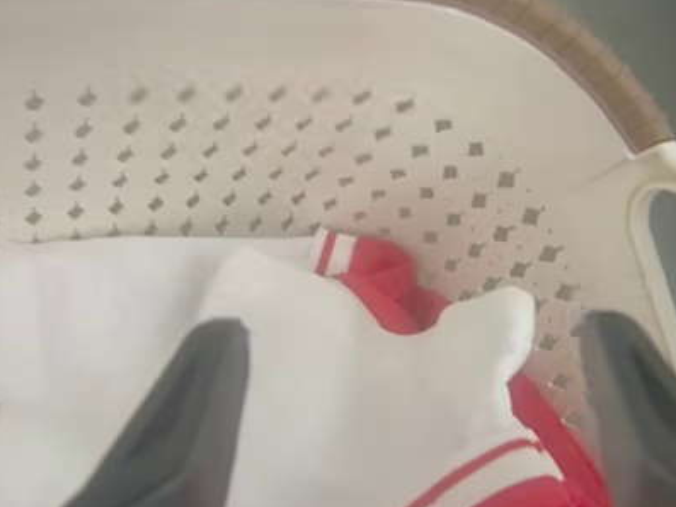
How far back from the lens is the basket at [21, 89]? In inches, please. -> About 8.4 in
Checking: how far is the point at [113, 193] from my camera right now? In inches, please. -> About 10.8 in
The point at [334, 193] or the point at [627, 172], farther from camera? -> The point at [334, 193]
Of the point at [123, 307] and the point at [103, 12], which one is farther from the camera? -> The point at [123, 307]
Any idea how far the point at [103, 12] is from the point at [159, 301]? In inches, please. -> About 5.5 in
